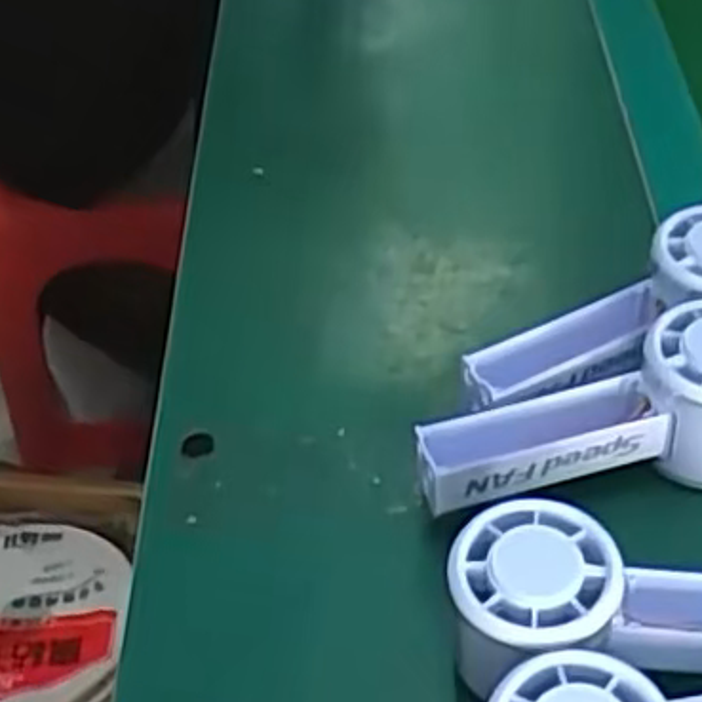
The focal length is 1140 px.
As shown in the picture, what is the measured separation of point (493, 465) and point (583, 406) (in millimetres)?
50

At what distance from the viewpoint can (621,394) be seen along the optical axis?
466mm

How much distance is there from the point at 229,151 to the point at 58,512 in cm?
35.1

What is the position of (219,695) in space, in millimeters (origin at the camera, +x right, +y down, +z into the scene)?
(-52, 136, 448)

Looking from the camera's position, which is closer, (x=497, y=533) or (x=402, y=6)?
(x=497, y=533)

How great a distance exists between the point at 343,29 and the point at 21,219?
48.2 cm

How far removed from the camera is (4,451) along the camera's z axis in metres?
1.507

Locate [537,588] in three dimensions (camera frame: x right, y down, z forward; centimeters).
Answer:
(6.2, 7.9, 37.5)

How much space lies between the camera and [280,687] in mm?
443

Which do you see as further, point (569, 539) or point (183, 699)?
point (183, 699)

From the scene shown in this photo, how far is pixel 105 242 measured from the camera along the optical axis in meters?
1.130

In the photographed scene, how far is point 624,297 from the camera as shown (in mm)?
508

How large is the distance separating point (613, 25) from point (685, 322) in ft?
2.189

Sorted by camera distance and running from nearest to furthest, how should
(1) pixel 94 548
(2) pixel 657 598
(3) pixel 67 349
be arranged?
(2) pixel 657 598
(1) pixel 94 548
(3) pixel 67 349

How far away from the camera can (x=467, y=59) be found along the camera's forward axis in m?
0.817

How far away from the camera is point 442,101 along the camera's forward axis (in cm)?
82.7

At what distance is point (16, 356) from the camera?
134.6cm

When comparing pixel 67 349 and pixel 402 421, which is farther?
pixel 67 349

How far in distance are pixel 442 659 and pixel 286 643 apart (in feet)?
0.222

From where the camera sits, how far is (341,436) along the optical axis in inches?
20.12

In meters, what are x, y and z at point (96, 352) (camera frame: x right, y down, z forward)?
(-0.365, 0.003, 1.646)

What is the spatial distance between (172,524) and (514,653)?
0.183 metres

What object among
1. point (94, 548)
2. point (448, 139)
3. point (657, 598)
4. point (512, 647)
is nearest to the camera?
point (512, 647)
